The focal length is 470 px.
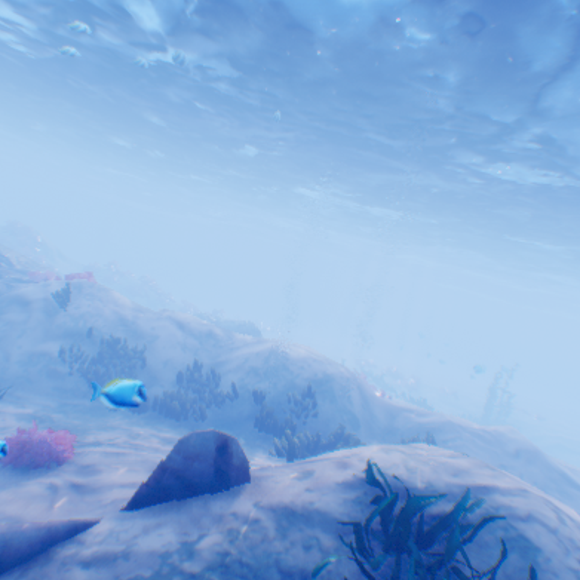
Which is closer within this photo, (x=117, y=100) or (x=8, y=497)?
(x=8, y=497)

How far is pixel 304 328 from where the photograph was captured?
68575mm

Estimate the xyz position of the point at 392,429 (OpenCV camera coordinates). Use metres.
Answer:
(3.14, 4.33, 15.59)

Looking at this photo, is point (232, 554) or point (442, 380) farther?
point (442, 380)

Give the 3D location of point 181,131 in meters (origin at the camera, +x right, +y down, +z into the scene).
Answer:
(-6.79, -9.89, 28.39)

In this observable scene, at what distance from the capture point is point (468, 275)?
209 ft

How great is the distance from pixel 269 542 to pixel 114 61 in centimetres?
2036

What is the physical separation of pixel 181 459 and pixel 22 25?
19.9 meters

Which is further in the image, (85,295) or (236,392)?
(85,295)

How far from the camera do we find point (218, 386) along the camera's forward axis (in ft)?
48.3

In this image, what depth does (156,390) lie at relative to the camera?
15.0 meters

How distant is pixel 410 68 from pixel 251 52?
5.41 metres

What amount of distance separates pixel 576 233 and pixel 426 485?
2770 centimetres

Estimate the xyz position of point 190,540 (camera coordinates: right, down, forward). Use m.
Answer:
(-1.25, 3.07, 5.97)

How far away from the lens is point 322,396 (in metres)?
14.8

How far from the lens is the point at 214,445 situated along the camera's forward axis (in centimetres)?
715

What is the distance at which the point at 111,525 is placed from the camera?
20.4ft

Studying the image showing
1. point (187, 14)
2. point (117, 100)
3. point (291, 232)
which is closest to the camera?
point (187, 14)

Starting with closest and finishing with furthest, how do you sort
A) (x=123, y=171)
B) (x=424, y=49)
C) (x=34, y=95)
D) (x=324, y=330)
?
(x=424, y=49), (x=34, y=95), (x=123, y=171), (x=324, y=330)

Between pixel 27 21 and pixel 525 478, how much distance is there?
2378cm

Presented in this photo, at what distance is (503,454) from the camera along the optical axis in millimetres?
15152

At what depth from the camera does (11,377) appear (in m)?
14.3

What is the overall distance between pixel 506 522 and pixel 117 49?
20.0 metres
